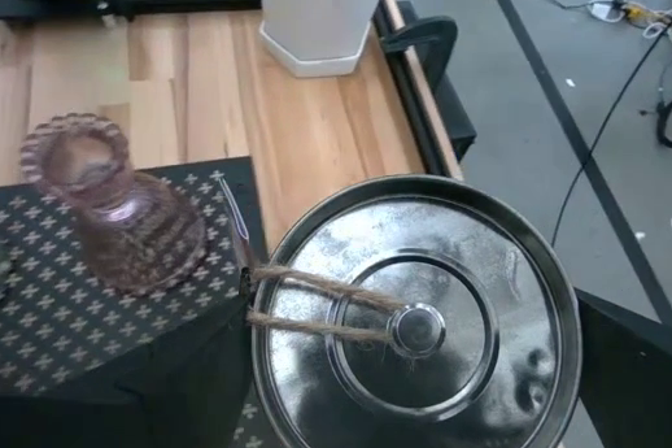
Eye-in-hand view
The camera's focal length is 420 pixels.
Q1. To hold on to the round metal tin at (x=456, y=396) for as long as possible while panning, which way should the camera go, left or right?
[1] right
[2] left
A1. [1]

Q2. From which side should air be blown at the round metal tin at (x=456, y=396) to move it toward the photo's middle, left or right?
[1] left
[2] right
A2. [2]

